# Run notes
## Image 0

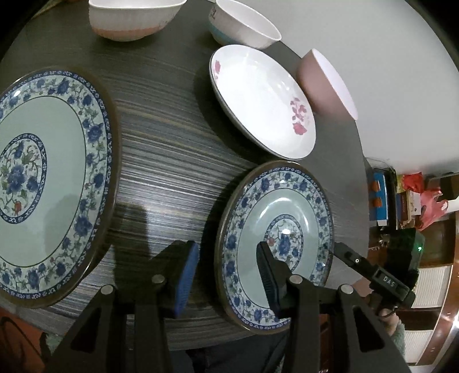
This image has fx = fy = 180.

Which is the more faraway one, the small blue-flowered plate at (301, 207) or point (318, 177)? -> Point (318, 177)
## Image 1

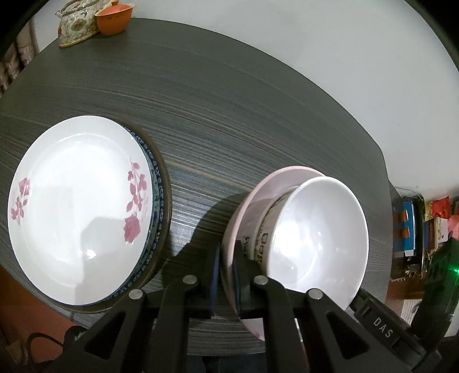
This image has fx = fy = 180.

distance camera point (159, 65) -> 18.1 cm
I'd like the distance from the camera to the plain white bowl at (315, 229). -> 14.5 cm
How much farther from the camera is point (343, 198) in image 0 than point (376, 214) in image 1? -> 5.8 cm
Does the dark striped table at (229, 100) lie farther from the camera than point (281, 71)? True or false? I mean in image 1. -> False
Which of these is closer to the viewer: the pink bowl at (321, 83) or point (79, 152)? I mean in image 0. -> Point (79, 152)
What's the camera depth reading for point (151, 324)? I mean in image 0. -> 4.8 cm
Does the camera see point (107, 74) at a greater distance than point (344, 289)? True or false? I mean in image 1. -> True
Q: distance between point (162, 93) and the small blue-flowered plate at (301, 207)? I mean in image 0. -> 21.4 cm
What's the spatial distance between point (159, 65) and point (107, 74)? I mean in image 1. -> 7.6 cm
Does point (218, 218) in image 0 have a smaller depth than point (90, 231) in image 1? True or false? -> False
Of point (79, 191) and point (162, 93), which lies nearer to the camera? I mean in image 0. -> Point (79, 191)
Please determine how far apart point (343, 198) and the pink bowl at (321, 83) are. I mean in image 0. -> 23.9 cm
